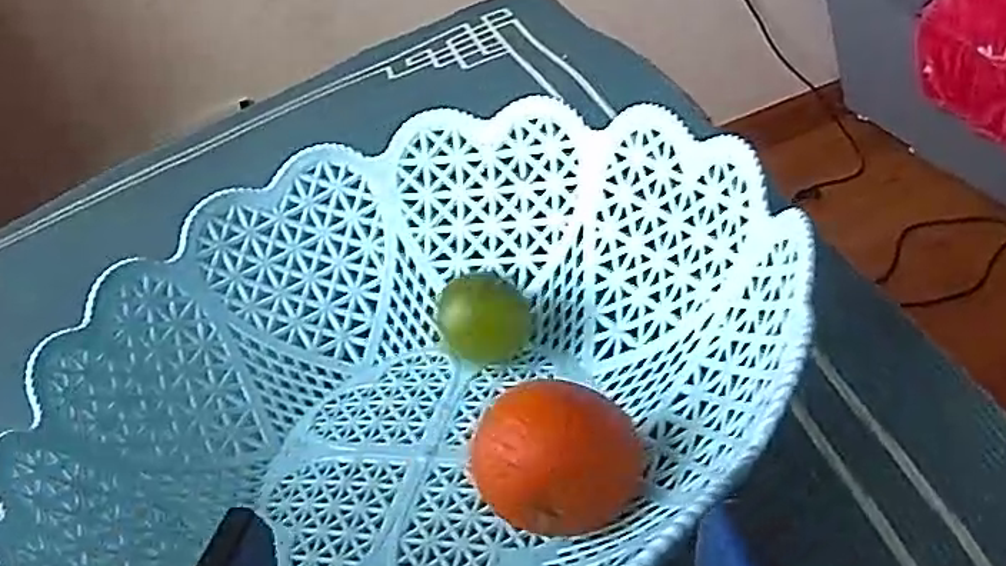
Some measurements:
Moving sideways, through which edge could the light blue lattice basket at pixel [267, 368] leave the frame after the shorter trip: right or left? left
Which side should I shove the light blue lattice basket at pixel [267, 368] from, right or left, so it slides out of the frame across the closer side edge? right
